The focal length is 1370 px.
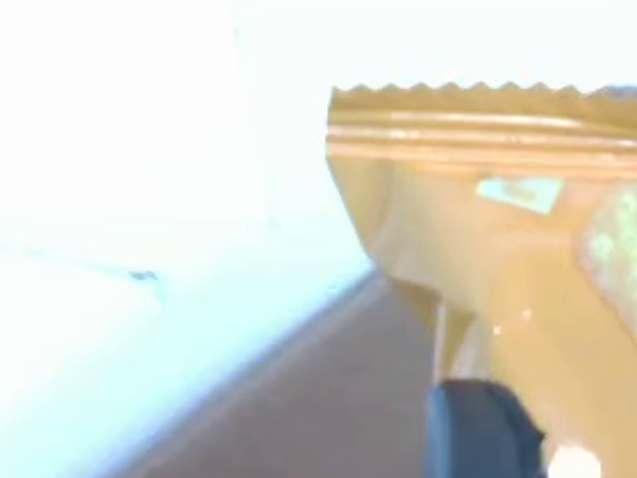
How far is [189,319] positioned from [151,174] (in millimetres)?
37

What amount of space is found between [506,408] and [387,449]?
24.8 cm

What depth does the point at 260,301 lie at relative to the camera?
0.35m

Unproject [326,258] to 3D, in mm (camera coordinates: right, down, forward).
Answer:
(2, 5, 355)

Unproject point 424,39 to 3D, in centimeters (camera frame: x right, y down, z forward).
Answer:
(2.8, -5.2, 36.0)

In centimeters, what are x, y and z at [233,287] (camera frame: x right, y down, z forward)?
(-2.1, 1.2, 34.2)

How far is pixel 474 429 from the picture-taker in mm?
105

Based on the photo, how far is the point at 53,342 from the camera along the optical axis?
0.32m

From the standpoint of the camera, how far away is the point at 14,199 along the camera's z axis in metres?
0.31

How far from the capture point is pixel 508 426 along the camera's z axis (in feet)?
0.35

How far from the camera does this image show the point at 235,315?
0.34 metres

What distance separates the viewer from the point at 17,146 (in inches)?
12.40

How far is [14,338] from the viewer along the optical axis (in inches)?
12.39

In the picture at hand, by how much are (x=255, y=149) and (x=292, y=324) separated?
0.151 ft

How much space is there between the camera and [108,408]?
0.33m
